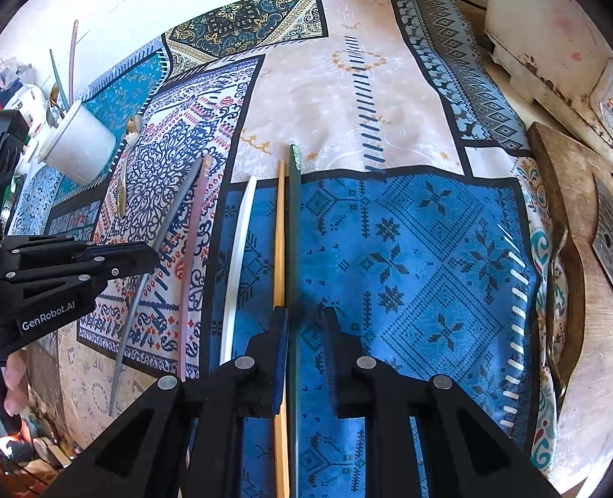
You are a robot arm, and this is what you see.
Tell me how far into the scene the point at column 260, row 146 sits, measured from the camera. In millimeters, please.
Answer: 172 millimetres
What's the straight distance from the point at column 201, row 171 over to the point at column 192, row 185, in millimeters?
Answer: 13 millimetres
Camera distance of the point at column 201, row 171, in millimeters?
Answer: 178 millimetres
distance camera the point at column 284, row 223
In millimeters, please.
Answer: 146 millimetres
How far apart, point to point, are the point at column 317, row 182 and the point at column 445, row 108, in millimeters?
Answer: 126 millimetres
